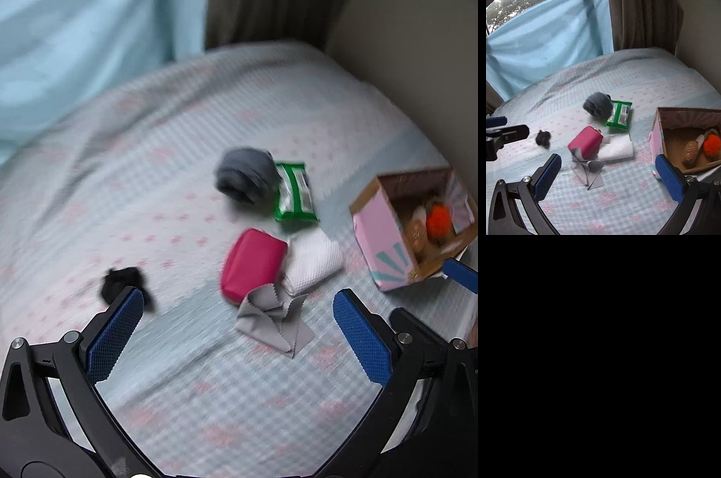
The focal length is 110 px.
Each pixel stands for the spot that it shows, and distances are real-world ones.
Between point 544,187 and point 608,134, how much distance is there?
28.1 cm

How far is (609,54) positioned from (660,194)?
0.698 meters

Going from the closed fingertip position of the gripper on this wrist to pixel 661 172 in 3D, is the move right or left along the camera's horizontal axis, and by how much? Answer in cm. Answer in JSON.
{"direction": "right", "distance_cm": 5.2}

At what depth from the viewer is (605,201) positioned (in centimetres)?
22.9

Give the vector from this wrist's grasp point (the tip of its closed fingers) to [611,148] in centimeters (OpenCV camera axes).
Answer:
(1.7, 4.2, 17.8)

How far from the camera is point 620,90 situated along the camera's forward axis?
462 mm

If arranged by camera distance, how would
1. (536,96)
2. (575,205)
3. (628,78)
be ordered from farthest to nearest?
1. (536,96)
2. (628,78)
3. (575,205)

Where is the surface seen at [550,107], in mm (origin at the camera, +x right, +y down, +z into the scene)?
(-250, -50, 479)

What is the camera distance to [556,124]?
41.1 cm

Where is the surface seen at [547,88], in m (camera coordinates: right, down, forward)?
(-0.314, -0.166, 0.552)

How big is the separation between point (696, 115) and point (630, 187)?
0.944 feet

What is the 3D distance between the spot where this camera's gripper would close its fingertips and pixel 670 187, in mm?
80

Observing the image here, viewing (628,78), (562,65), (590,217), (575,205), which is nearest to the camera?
(590,217)

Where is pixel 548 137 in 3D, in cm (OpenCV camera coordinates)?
(-20.7, 7.1, 37.3)

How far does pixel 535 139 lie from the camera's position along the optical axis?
36.2 centimetres

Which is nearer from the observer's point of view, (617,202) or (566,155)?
(617,202)

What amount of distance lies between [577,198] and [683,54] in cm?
113.1

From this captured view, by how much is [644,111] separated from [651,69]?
1.002ft

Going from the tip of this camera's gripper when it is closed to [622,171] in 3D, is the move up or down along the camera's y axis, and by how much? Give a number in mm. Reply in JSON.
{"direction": "down", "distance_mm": 104}

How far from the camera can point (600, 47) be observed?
2.715 ft

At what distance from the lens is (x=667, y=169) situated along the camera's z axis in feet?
0.257

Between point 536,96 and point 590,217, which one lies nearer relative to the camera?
point 590,217

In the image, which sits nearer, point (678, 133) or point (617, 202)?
point (617, 202)

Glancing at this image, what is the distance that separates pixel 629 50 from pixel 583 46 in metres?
0.404

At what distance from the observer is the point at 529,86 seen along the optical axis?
0.652 metres

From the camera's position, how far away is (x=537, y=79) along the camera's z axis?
2.767ft

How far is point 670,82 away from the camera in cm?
44.5
